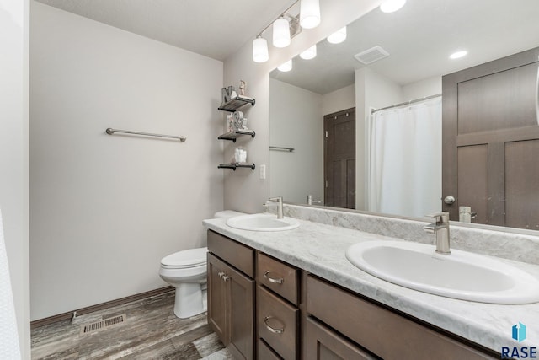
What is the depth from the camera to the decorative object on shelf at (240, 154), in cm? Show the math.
Opposite edges: (239, 146), (239, 163)
Actual size across the view ≈ 15.9 cm
Apparent size = 163 - 146 = 17 px
Focal length ≈ 220 px
Distance = focal length × actual size / apparent size = 220 × 15.9 / 17 = 205.8 cm
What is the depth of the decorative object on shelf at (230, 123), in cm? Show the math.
Opposite edges: (230, 113), (230, 131)
Actual size across the view ≈ 18.7 cm
Apparent size = 131 - 113 = 18 px
Distance = focal length × actual size / apparent size = 220 × 18.7 / 18 = 228.6 cm
